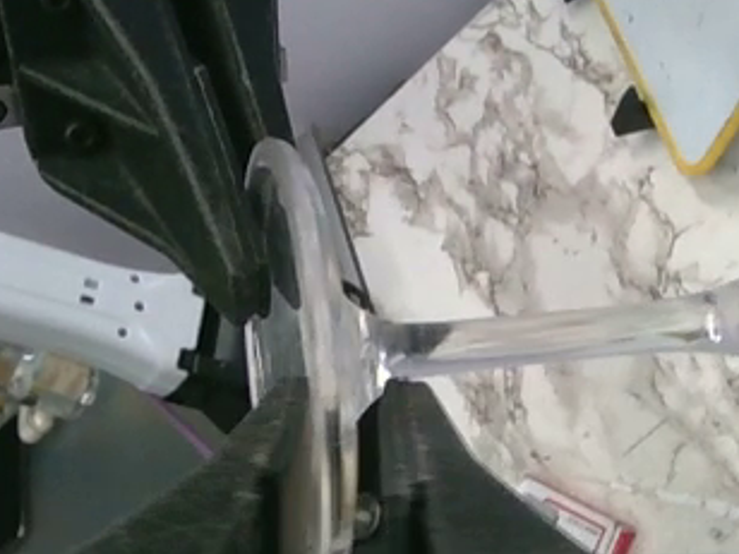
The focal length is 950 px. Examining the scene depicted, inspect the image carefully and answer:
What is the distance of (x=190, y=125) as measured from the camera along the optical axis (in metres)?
0.160

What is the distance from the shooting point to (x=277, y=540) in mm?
92

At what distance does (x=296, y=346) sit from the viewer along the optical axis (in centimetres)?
14.9

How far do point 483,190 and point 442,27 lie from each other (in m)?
0.209

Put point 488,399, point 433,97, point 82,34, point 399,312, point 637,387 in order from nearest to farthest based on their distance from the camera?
1. point 82,34
2. point 637,387
3. point 488,399
4. point 399,312
5. point 433,97

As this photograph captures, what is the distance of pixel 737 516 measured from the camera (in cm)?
44.5

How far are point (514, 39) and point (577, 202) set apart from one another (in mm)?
171

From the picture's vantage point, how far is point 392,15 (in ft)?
2.581

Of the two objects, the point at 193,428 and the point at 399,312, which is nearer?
the point at 399,312

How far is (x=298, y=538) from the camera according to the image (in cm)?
11.5

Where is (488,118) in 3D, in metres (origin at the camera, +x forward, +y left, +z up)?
(0.691, -0.087, 0.116)

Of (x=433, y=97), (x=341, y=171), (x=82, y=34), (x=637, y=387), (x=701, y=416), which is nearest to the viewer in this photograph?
(x=82, y=34)

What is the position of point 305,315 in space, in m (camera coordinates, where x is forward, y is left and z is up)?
(0.148, 0.010, -0.006)

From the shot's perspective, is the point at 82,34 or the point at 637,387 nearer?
the point at 82,34

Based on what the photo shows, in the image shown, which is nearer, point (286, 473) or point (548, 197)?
point (286, 473)

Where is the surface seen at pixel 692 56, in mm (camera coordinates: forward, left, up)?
(513, -177, 121)

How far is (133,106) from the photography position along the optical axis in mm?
182

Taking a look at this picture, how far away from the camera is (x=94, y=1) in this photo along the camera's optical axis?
0.534 feet

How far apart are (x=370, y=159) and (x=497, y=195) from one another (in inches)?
6.19

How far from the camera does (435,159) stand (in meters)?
0.714

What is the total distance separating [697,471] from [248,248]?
1.232 feet

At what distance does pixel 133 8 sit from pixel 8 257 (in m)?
0.398

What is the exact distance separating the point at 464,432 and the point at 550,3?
32.6 cm
